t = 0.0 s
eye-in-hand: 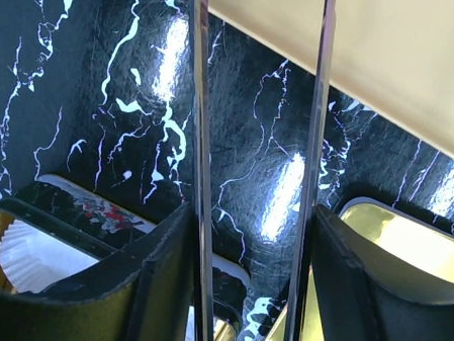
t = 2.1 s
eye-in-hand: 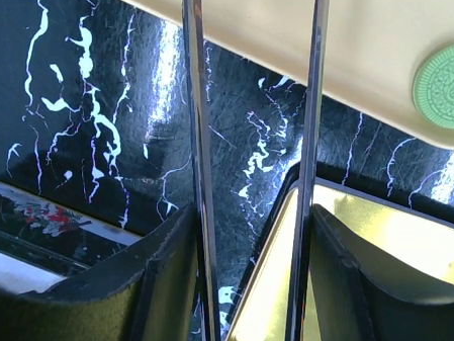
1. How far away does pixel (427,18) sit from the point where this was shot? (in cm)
18.9
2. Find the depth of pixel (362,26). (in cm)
19.6
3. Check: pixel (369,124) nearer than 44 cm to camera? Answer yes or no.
yes
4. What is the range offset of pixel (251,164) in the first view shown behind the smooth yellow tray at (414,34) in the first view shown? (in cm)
4.8
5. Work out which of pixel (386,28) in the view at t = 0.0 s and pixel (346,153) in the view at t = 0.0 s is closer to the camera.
pixel (386,28) in the view at t = 0.0 s
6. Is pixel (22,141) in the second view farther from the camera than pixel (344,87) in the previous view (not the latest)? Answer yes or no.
yes
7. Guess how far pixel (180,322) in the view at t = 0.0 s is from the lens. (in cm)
11.7
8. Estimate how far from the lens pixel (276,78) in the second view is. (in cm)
21.9
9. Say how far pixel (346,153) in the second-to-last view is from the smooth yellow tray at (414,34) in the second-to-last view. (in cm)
7.9
